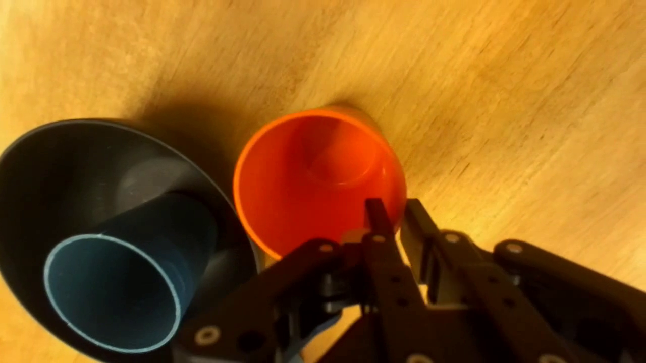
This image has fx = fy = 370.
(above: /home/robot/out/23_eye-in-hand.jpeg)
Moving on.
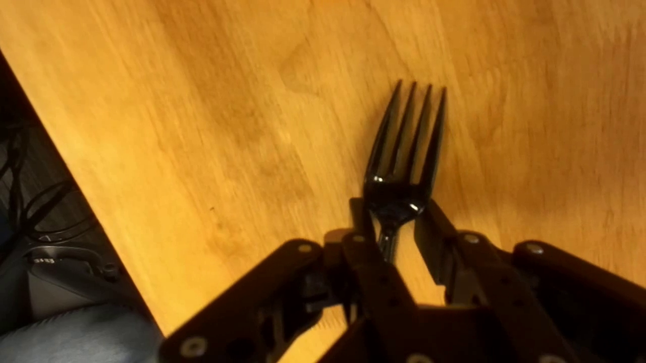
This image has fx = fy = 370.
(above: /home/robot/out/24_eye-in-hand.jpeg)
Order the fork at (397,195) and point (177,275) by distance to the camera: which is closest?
The fork at (397,195) is closer to the camera.
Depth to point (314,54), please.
I'd estimate 16.0 centimetres.
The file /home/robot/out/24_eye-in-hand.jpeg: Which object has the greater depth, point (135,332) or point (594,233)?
It would be point (135,332).
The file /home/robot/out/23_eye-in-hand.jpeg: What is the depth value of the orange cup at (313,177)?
Its depth is about 24.8 centimetres.
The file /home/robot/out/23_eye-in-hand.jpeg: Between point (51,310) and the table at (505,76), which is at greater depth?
Point (51,310) is deeper.
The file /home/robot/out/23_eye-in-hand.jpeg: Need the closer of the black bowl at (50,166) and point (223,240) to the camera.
The black bowl at (50,166) is closest.
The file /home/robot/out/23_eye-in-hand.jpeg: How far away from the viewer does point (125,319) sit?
Looks like 23.2 centimetres.
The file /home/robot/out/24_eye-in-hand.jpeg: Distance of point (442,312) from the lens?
Somewhere near 9.4 centimetres.
